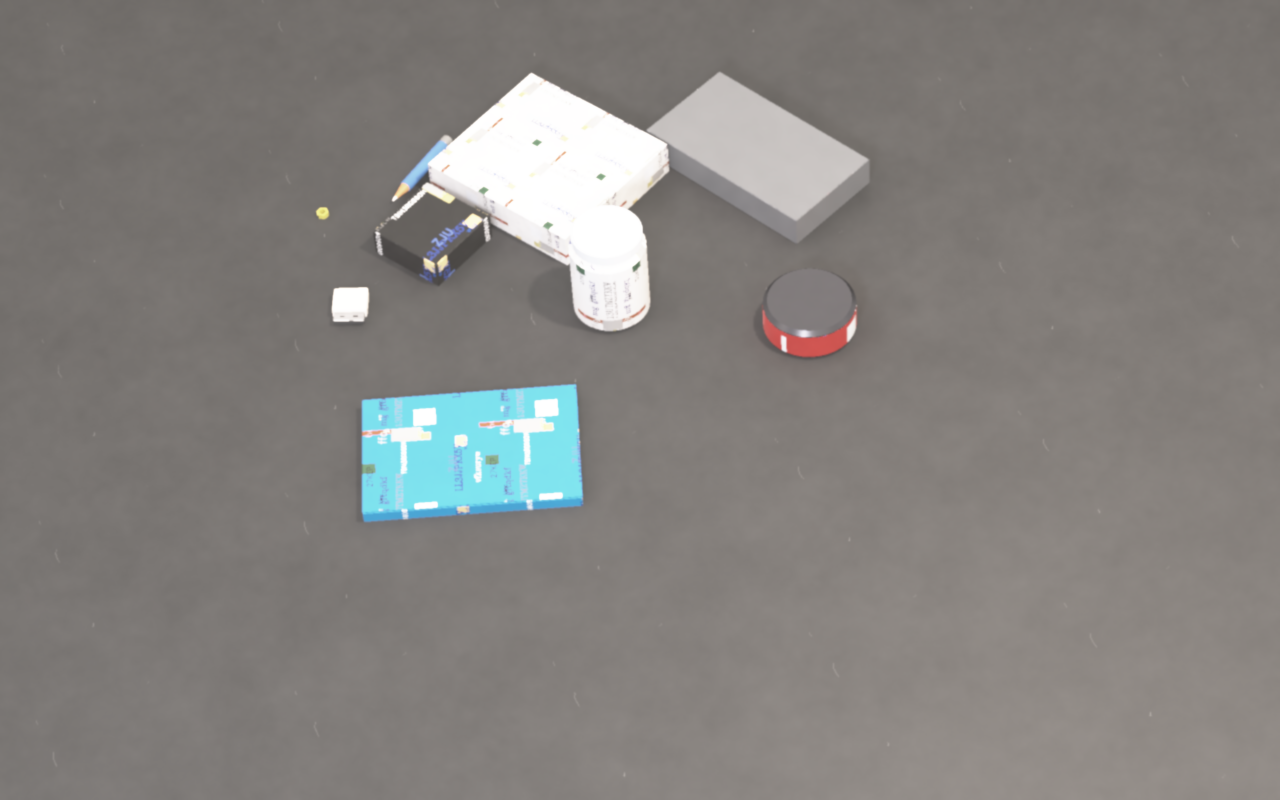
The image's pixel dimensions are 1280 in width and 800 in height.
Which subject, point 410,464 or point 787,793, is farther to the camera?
point 410,464

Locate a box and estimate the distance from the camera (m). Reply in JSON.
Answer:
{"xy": [547, 164], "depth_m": 3.186}

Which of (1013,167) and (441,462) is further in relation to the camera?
(1013,167)

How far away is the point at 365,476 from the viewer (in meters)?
2.975

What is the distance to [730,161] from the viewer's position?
3183 mm

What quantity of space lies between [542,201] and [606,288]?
154mm

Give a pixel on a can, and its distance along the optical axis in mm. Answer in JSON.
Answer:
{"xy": [809, 312], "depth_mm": 3047}

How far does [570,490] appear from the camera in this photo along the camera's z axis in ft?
9.689

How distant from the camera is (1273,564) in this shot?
287.7 cm

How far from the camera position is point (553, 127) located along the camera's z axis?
3.219m

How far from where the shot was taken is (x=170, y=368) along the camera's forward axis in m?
3.087

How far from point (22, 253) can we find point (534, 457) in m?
0.567

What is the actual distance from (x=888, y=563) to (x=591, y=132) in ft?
1.860

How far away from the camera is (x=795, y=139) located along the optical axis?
10.494ft

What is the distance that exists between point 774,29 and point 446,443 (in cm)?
61.7

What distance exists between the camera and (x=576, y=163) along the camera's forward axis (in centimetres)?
318.5

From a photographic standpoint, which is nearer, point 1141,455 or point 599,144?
point 1141,455

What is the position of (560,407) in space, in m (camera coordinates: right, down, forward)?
(-0.071, 0.007, 3.017)

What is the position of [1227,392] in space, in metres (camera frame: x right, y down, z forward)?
(0.523, -0.007, 3.006)
